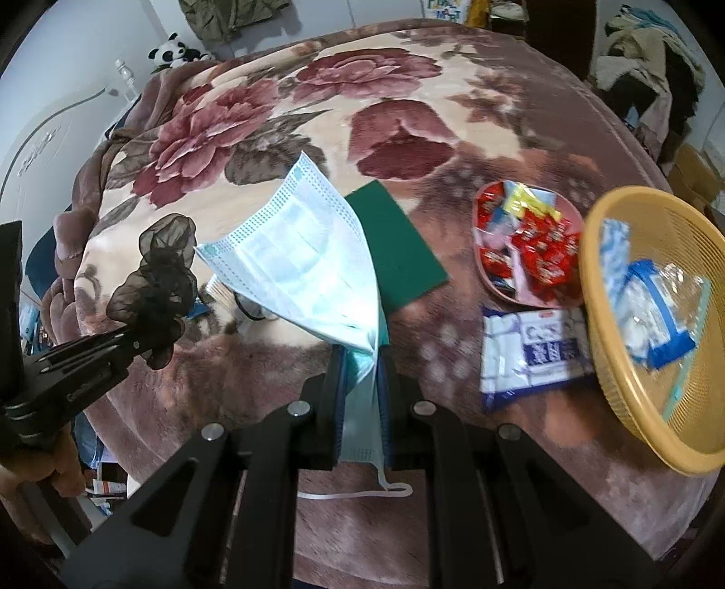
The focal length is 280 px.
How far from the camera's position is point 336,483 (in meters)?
0.18

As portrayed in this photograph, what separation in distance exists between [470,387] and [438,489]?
0.603ft

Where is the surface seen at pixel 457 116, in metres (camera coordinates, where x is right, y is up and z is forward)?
(0.164, 0.287, 0.379)

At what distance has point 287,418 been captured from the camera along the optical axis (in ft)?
0.24

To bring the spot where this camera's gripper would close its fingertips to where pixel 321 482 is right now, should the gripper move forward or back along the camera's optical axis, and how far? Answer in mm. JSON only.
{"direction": "forward", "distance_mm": 55}

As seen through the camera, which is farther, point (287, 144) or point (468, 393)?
point (287, 144)

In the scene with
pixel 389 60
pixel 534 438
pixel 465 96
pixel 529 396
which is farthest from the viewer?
pixel 389 60

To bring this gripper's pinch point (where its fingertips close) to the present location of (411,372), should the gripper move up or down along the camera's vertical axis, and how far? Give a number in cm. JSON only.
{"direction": "down", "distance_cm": 3.2}

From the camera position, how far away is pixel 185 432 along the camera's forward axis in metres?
0.24

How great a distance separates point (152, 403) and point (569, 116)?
803 millimetres

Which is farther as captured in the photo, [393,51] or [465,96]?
[393,51]

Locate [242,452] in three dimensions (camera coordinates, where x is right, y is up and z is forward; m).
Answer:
(-0.031, -0.044, 0.061)

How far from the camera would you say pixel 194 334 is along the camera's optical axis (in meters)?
0.30

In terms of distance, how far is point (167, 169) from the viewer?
589 millimetres

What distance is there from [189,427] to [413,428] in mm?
292

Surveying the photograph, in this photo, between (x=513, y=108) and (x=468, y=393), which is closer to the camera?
(x=468, y=393)

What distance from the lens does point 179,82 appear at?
651mm

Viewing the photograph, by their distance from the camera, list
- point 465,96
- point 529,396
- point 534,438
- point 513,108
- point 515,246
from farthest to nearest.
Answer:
point 465,96 > point 513,108 > point 515,246 > point 529,396 > point 534,438

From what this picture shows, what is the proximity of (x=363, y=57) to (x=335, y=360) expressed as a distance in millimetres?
850

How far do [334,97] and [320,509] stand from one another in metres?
0.69

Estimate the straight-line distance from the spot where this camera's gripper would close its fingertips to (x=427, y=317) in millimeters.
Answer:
128

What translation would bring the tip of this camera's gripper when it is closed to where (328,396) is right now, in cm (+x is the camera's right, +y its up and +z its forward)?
(-1.1, 0.3, -4.6)

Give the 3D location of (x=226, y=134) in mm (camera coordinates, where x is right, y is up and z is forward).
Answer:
(-334, 393, 572)

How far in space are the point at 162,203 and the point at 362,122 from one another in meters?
0.46

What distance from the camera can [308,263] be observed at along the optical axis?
136 mm

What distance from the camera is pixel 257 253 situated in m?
0.14

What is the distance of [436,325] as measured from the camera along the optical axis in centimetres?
23.7
